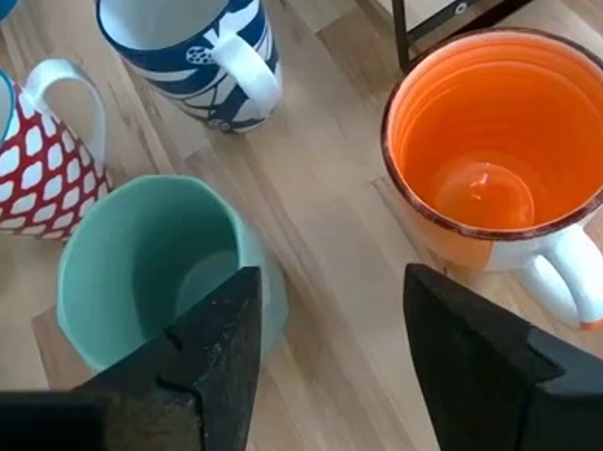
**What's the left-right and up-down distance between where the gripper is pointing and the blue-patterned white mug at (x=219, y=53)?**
45 millimeters left, 37 millimeters up.

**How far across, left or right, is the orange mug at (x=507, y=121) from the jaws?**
91 millimeters right.

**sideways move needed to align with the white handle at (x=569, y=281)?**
91 millimeters right.

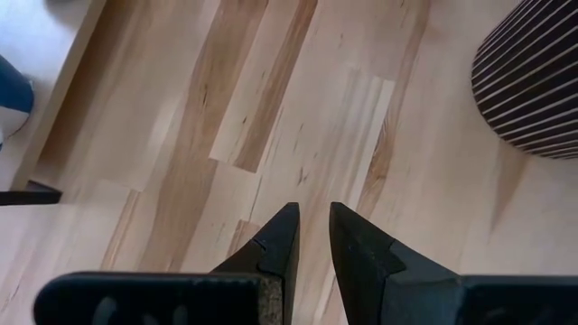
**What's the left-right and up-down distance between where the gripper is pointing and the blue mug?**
207 millimeters left, 32 millimeters up.

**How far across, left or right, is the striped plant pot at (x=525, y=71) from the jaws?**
140 millimeters right.

